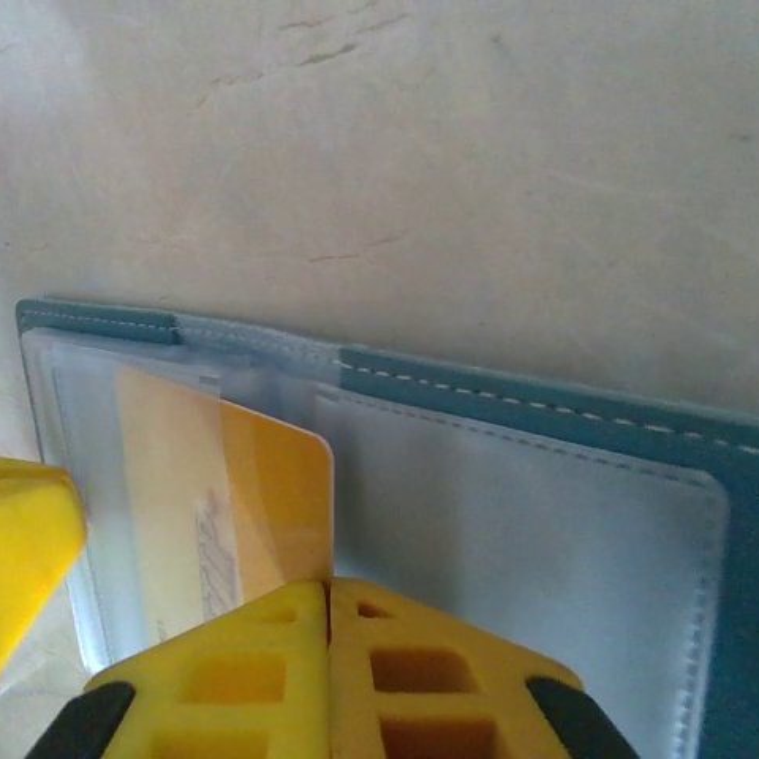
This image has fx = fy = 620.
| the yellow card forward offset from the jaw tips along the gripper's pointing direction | 1.9 cm. |
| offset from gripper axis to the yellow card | 1.7 cm to the left / 1.1 cm up. |
